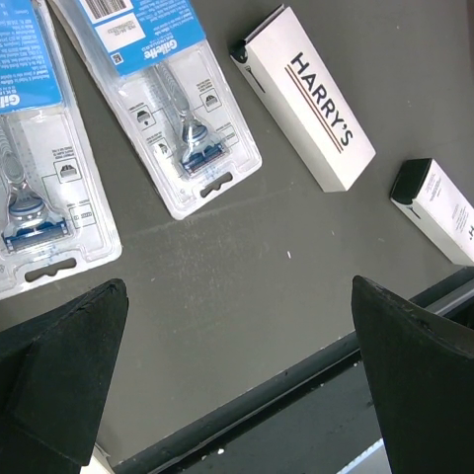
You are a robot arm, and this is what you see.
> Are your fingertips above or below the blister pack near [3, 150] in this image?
below
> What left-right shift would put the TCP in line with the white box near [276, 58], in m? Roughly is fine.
0.03 m right
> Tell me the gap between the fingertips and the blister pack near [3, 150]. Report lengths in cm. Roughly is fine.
20 cm
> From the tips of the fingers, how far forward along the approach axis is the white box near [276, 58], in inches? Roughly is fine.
10 in
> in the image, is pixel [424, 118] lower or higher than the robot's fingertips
higher
